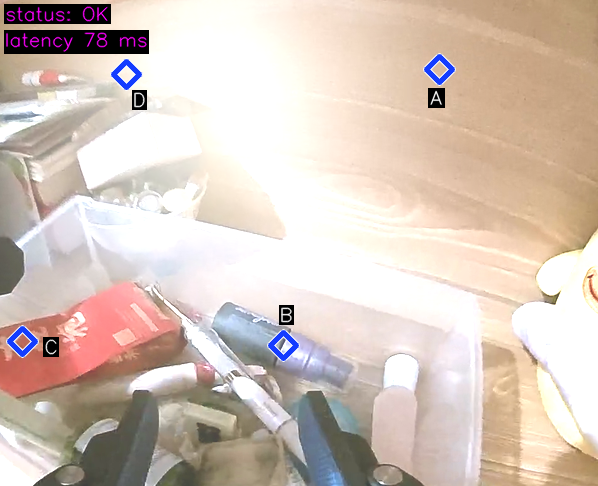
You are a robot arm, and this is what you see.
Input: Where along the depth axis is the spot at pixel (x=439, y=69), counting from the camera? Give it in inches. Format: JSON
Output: {"estimate_in": 9.4}
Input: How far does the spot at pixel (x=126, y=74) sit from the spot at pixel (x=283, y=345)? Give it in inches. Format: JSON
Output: {"estimate_in": 10.6}
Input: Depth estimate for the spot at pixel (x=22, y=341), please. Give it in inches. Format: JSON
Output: {"estimate_in": 6.4}
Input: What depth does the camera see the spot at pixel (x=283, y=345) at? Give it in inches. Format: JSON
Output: {"estimate_in": 8.4}
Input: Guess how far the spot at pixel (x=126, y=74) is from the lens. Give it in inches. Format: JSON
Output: {"estimate_in": 11.8}
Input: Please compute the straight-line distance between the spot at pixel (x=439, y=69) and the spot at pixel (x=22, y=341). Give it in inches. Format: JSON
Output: {"estimate_in": 12.2}
